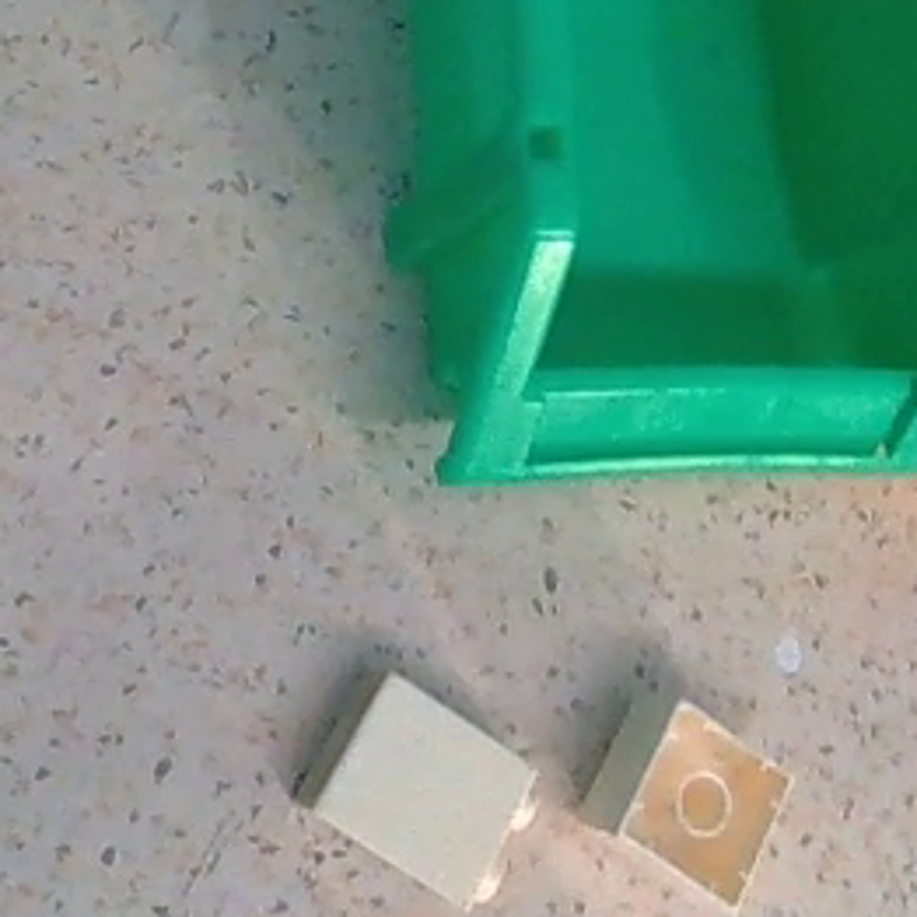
If a short strip of tape had to go all the way around its width, which is it less likely to reach around, the one-stud cream lego at pixel <407, 778> or the green rectangular plastic bin at pixel <733, 211>?
Answer: the green rectangular plastic bin
Which vertical line of a 3x3 composition grid lies closer to the green rectangular plastic bin at pixel <733, 211>: left or right?
Answer: right
Suppose the image is cut in two down the middle and only the left piece is saved. Is the part of the green rectangular plastic bin at pixel <733, 211> in the saved piece?
Answer: no
